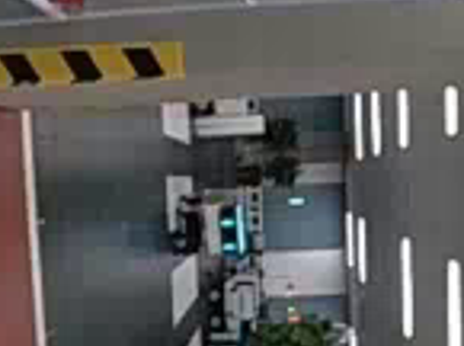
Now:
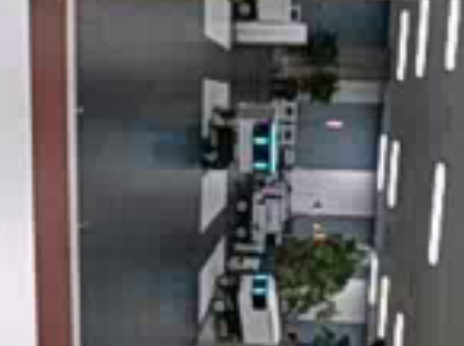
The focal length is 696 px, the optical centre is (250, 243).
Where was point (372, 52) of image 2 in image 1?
[330, 135]
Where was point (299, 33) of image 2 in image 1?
[257, 124]
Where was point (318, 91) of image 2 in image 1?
[281, 175]
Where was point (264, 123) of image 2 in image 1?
[230, 206]
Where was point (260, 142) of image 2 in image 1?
[227, 224]
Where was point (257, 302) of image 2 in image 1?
out of view
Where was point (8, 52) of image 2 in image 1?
out of view
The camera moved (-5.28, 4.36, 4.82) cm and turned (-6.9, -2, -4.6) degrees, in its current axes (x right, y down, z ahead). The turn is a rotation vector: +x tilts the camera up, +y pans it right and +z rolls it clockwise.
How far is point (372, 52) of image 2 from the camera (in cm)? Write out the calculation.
Match in image 1: (330, 135)
Lens distortion: small
Without the rotation = (330, 135) rotated by (6.9, 2, 4.6) degrees = (369, 54)
Shift in x = 369 − 372 = -3 px, too small to triangulate
Estimated depth ≈ 1161.3 cm
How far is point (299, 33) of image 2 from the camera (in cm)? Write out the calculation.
Match in image 1: (257, 124)
Lens distortion: small
Without the rotation = (257, 124) rotated by (6.9, 2, 4.6) degrees = (295, 37)
Shift in x = 295 − 299 = -4 px, too small to triangulate
Estimated depth ≈ 888.1 cm
